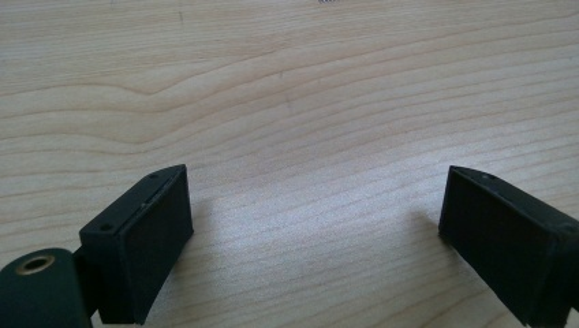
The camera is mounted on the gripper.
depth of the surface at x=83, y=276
about 5.9 centimetres
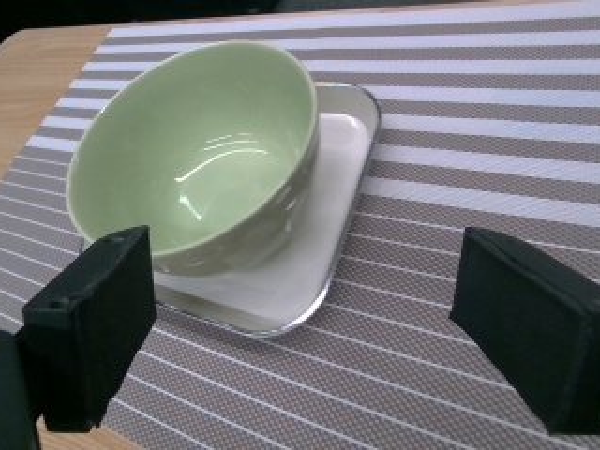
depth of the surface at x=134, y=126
about 21.8 centimetres
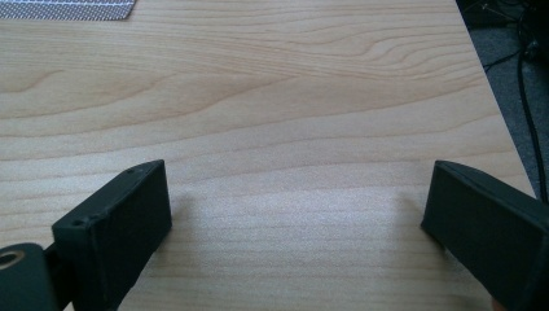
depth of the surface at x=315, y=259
about 9.3 centimetres
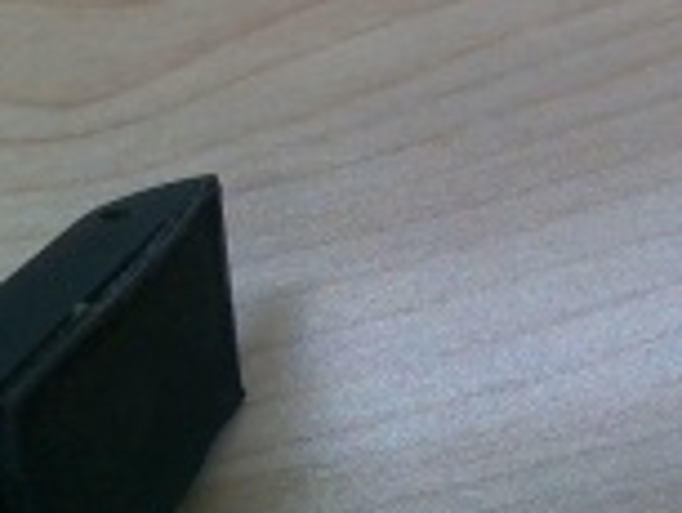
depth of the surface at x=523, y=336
about 10.3 centimetres
